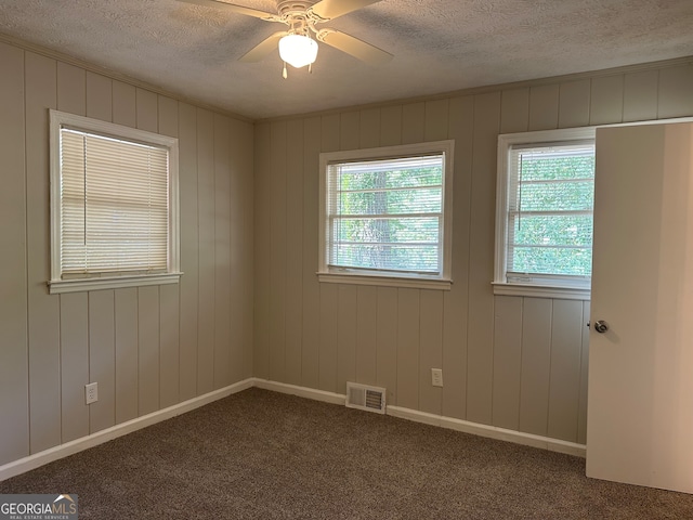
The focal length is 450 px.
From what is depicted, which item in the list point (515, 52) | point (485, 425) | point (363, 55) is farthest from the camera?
point (485, 425)

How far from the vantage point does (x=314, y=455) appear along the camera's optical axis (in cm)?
281

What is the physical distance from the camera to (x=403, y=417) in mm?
3430

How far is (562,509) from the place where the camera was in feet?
7.45

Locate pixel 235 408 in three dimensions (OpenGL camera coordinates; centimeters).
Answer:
(-87, -117, -356)

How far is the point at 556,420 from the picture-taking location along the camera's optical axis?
9.61 ft

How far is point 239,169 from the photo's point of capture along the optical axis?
3906 millimetres

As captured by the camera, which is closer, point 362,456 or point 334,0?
point 334,0

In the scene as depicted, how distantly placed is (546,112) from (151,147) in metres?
2.67

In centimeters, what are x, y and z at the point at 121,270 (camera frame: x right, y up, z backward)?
(-150, -7, -304)

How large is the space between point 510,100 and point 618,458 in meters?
2.26

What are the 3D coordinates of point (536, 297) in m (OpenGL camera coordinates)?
(1.23, -0.24, -2.95)

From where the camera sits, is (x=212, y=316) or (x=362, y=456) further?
(x=212, y=316)

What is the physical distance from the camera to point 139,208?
315 centimetres

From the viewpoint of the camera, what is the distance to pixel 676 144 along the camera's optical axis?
2.36 m

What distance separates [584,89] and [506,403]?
2080mm

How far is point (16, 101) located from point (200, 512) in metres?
2.37

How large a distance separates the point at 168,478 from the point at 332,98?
2.69 metres

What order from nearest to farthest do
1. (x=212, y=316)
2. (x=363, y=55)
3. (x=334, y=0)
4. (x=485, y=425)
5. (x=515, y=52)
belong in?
(x=334, y=0)
(x=363, y=55)
(x=515, y=52)
(x=485, y=425)
(x=212, y=316)

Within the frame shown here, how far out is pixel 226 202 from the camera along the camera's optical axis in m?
3.80

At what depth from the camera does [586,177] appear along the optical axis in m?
2.80

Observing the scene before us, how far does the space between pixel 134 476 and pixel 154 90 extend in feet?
8.08
